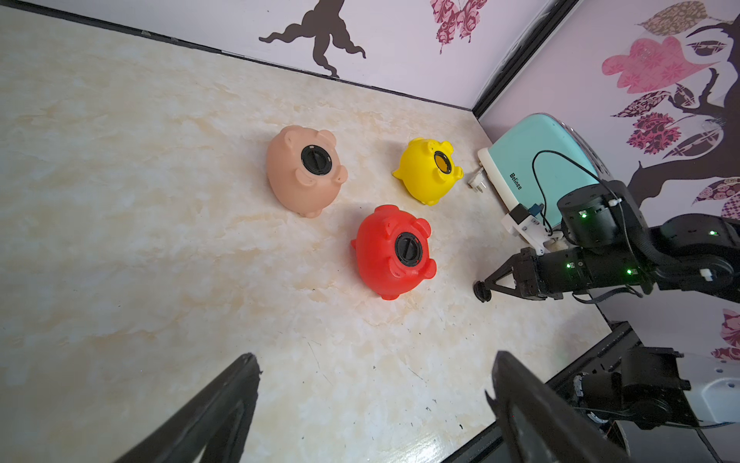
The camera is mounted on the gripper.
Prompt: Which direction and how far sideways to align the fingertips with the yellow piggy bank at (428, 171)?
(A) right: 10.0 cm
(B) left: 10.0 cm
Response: (A) right: 10.0 cm

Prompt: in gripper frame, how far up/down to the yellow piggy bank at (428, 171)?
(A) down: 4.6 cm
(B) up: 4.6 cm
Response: (A) down: 4.6 cm

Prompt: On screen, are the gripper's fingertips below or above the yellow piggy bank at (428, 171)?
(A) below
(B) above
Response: (A) below

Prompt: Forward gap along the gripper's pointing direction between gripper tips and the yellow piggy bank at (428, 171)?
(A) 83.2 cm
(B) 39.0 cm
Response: (B) 39.0 cm

